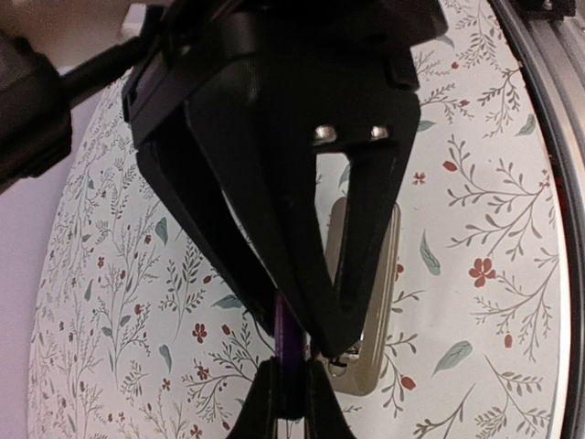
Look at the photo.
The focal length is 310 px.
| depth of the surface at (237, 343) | 23.3 centimeters |
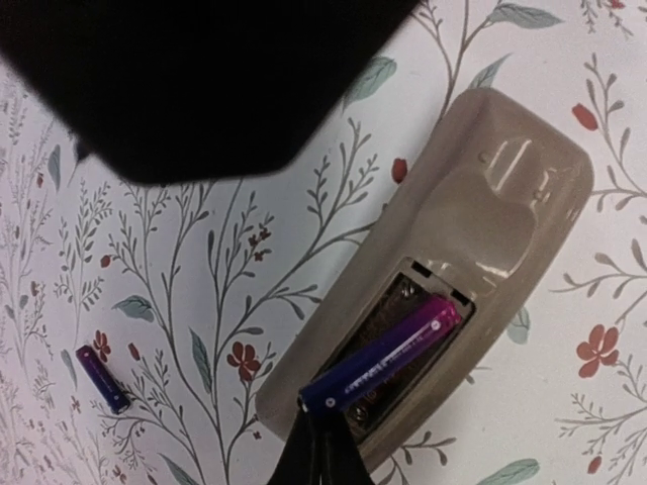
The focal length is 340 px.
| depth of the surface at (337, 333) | 9.5 centimeters |
